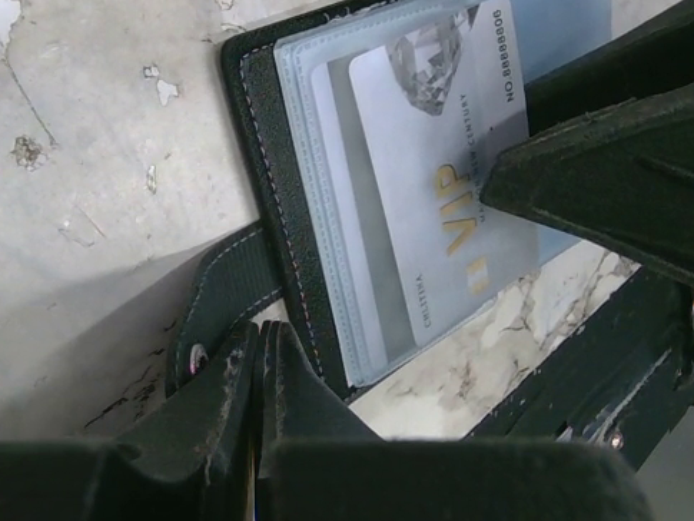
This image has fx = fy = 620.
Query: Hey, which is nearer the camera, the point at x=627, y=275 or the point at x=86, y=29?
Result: point at x=86, y=29
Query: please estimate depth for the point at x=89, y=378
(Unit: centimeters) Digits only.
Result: 12.5
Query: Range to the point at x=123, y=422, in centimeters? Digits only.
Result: 13.2
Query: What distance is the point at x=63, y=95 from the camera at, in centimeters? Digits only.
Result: 11.0
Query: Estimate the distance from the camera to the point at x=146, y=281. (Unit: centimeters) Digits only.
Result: 13.0
